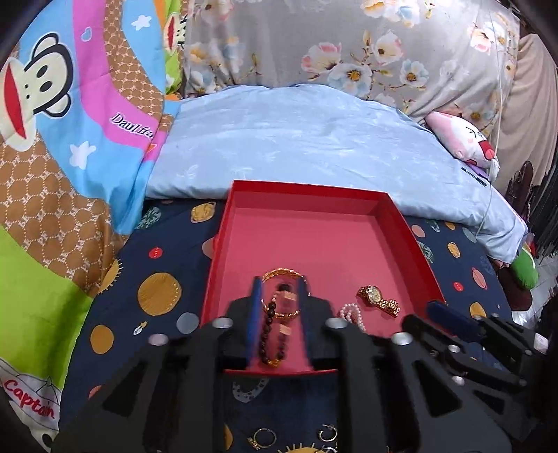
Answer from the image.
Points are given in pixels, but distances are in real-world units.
The point at (306, 261) and the point at (183, 165) are 26 cm apart.
Of the point at (342, 147) and the point at (347, 340), the more distant from the viewpoint is the point at (342, 147).
The z-distance from the camera to the point at (183, 165) is 33 cm.
The z-distance from the camera to the point at (352, 294) is 23 cm.
Of the point at (306, 261) and the point at (291, 160), the one sitting further away is the point at (291, 160).
The real-world distance between the point at (342, 147) and the point at (347, 340) is approximately 47 cm.
The distance between the lens and the point at (260, 107) is 65 cm.
